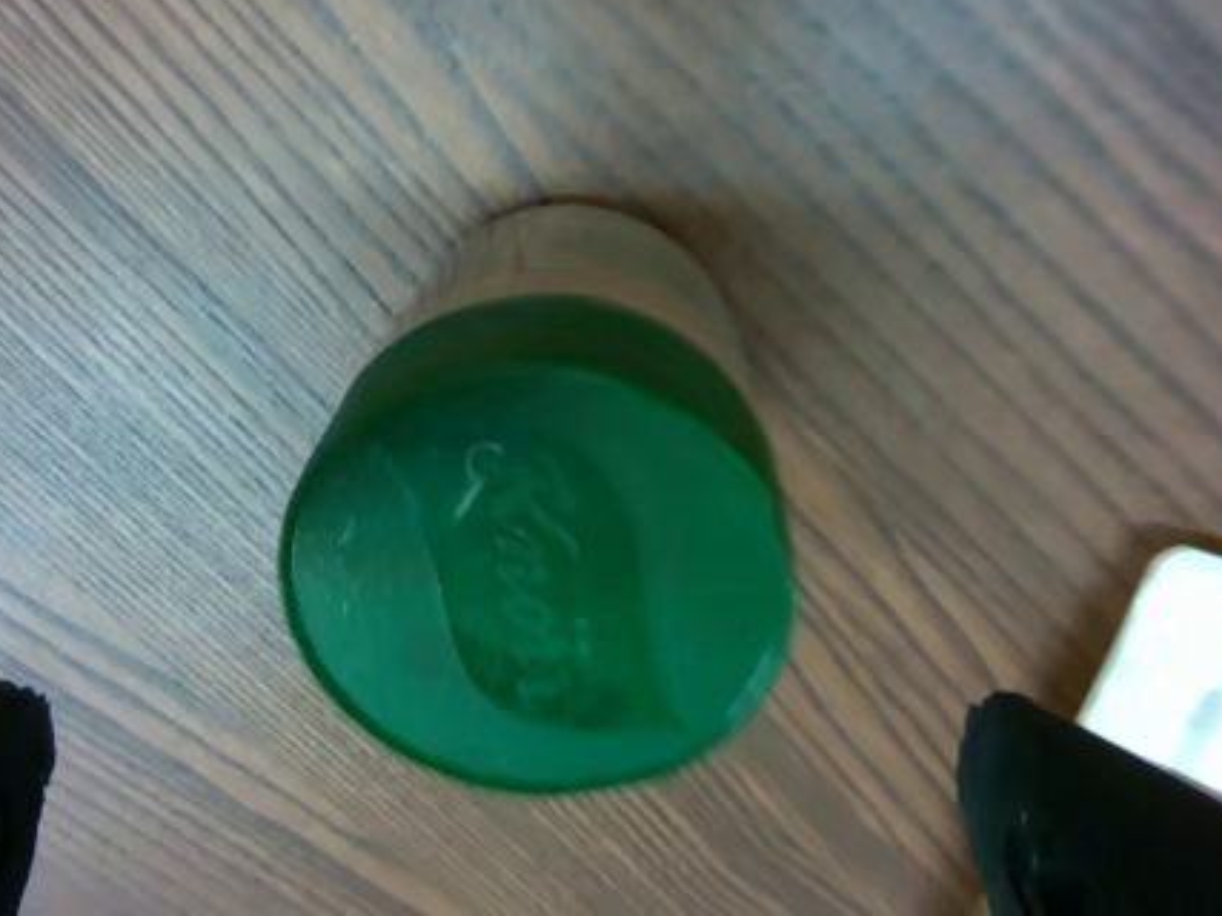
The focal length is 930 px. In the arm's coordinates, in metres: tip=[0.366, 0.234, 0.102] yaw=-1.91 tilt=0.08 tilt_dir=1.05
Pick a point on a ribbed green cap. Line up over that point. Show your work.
Ribbed green cap: at (539, 556)
Where the gripper would land: (535, 610)
Offset right in the picture ≈ 0.000 m
Offset up in the picture ≈ 0.008 m
Picture right, in the arm's axes = (cos(yaw), sin(yaw)) = (cos(-1.91), sin(-1.91)) = (-0.333, -0.943)
Picture up, in the arm's axes = (-sin(yaw), cos(yaw)) = (0.943, -0.333)
Move = offset right × picture right + offset up × picture up = 0.000 × (-0.333, -0.943) + 0.008 × (0.943, -0.333) = (0.008, -0.003) m
Goal = tip + move = (0.366, 0.234) + (0.008, -0.003) = (0.374, 0.231) m
Distance to move = √(0.008² + (-0.003)²) = 0.009 m
Lined up before moving (within 0.02 m)? 0.009 < 0.02, so yes
